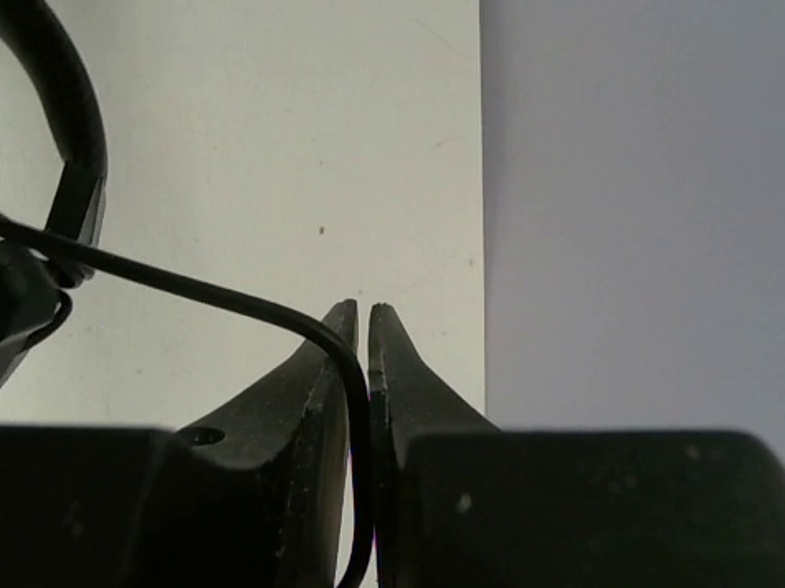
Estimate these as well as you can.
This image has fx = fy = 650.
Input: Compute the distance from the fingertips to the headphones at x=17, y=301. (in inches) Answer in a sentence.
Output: Distance from the claw tips to the headphones at x=17, y=301 is estimated at 2.8 inches.
